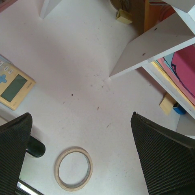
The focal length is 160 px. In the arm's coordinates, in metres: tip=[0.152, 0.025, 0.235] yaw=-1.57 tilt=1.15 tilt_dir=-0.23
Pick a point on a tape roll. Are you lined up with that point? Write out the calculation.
Tape roll: pixel (73, 168)
Going straight down, the gripper lands at: (34, 125)
Gap right in the picture ≈ 0.096 m
Gap up in the picture ≈ -0.098 m
Picture right, in the arm's axes = (cos(yaw), sin(yaw)) = (cos(-1.57), sin(-1.57)) = (0.001, -1.000)
Picture up, in the arm's axes = (-sin(yaw), cos(yaw)) = (1.000, 0.001)
Move = gap right × picture right + gap up × picture up = 0.096 × (0.001, -1.000) + (-0.098) × (1.000, 0.001) = (-0.098, -0.096) m
New position = tip + move = (0.152, 0.025) + (-0.098, -0.096) = (0.054, -0.071) m
Distance to move = √((-0.098)² + (-0.096)²) = 0.137 m
Lined up (within 0.02 m)? 0.137 ≥ 0.02, so no
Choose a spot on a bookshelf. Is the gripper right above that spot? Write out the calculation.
Bookshelf: pixel (148, 44)
Going straight down, the gripper lands at: (34, 125)
Gap right in the picture ≈ 0.234 m
Gap up in the picture ≈ 0.194 m
Picture right, in the arm's axes = (cos(yaw), sin(yaw)) = (cos(-1.57), sin(-1.57)) = (0.001, -1.000)
Picture up, in the arm's axes = (-sin(yaw), cos(yaw)) = (1.000, 0.001)
Move = gap right × picture right + gap up × picture up = 0.234 × (0.001, -1.000) + 0.194 × (1.000, 0.001) = (0.194, -0.234) m
New position = tip + move = (0.152, 0.025) + (0.194, -0.234) = (0.346, -0.209) m
Distance to move = √(0.194² + (-0.234)²) = 0.304 m
Lined up (within 0.02 m)? 0.304 ≥ 0.02, so no
